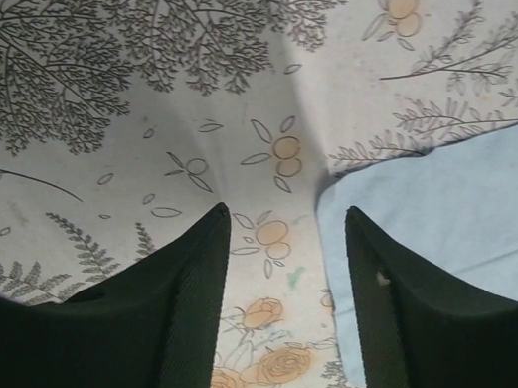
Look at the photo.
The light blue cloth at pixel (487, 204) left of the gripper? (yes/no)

No.

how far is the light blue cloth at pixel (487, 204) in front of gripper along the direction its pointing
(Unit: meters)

0.026 m or so.

